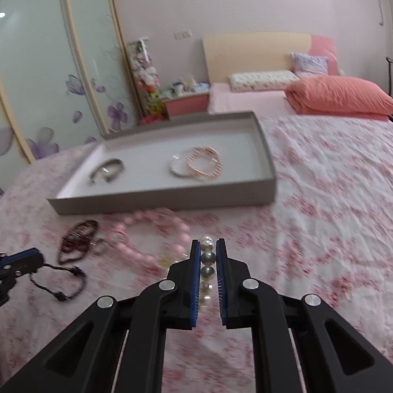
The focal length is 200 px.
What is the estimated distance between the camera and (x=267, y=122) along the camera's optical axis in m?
0.358

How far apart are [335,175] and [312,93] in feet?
3.096

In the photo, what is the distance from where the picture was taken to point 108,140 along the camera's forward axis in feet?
1.316

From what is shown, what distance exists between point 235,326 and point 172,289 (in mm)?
29

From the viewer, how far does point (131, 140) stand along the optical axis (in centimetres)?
39.3

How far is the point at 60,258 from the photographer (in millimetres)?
204

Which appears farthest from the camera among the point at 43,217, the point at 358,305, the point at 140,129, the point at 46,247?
the point at 140,129

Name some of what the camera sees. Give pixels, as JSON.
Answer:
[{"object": "pearl bracelet", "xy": [208, 259]}]

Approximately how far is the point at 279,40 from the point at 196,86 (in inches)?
41.12

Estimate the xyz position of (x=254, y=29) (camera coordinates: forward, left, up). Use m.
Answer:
(1.486, -0.578, 1.744)

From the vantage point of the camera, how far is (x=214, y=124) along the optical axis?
35.4 cm

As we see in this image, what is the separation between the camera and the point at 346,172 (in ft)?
0.702

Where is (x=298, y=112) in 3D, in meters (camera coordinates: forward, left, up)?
(1.058, -0.630, 0.521)

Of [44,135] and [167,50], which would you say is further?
[167,50]

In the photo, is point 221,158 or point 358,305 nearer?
point 358,305

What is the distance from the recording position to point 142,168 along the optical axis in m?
0.312

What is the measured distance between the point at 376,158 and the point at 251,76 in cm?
176.5

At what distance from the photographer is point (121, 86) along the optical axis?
5.861 ft
